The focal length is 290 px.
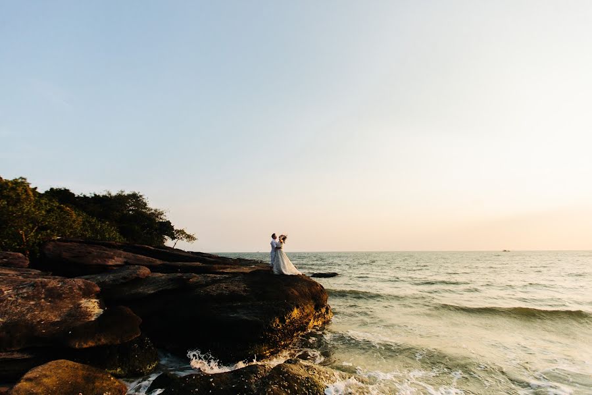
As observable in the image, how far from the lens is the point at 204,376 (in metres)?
6.66

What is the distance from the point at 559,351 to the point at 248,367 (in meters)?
13.1

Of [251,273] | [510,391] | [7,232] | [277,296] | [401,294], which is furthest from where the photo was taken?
[401,294]

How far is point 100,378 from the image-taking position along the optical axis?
6.64m

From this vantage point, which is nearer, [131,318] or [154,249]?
[131,318]

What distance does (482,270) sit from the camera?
52562 millimetres

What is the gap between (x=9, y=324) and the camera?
7.34 metres

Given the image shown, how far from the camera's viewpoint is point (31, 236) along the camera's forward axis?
62.6 ft

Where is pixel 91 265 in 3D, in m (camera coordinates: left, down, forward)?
(9.55, 3.17, 13.74)

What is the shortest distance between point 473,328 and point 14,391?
17533 mm

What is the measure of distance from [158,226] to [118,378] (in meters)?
55.1

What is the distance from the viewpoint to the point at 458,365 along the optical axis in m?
10.2

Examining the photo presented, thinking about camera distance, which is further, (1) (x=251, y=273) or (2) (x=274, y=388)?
(1) (x=251, y=273)

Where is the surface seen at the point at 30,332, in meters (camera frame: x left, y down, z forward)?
(6.64, 3.38, 7.38)

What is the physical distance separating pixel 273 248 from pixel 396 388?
865cm

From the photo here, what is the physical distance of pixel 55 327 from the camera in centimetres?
769

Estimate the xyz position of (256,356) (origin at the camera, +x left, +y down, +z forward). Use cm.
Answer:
(134, 535, 993)

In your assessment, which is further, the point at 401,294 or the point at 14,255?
the point at 401,294

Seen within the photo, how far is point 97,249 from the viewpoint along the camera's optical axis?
14836 mm

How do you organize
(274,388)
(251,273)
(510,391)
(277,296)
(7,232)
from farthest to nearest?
1. (7,232)
2. (251,273)
3. (277,296)
4. (510,391)
5. (274,388)

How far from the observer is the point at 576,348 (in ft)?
41.3

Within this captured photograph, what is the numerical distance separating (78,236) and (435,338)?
28366 mm

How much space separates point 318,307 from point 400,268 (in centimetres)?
4929
